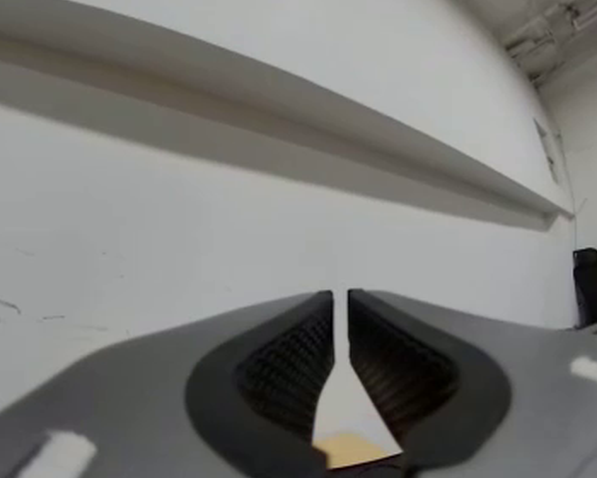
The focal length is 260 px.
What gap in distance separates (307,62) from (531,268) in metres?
1.67

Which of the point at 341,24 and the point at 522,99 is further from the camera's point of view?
the point at 522,99

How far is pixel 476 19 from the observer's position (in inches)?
48.55

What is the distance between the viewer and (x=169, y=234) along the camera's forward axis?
47.0cm

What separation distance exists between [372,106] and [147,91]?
498 mm

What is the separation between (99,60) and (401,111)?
28.15 inches

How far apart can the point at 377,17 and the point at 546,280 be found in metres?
1.94

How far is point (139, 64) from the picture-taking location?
1.332ft

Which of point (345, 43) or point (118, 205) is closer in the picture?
point (118, 205)

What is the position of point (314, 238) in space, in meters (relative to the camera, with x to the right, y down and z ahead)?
(0.037, -0.001, 0.605)

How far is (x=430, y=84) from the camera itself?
2.140 feet

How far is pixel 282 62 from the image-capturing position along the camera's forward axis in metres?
0.41

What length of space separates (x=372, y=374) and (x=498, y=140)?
3.948 ft

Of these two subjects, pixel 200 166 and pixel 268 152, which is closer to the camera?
pixel 200 166

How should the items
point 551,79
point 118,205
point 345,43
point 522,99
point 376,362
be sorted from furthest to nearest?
point 551,79 > point 522,99 > point 345,43 > point 118,205 > point 376,362

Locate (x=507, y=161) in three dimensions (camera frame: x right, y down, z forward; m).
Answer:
(0.900, -0.288, 0.864)

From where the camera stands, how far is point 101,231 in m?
0.41

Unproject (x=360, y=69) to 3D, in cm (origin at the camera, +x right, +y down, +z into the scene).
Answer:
(14.5, -39.9, 50.8)

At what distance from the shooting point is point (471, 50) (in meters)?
0.95

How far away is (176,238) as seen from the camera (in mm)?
475

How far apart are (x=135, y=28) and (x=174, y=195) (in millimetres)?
314

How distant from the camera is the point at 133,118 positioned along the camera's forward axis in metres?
0.44

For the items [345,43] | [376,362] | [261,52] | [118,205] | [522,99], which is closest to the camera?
[376,362]
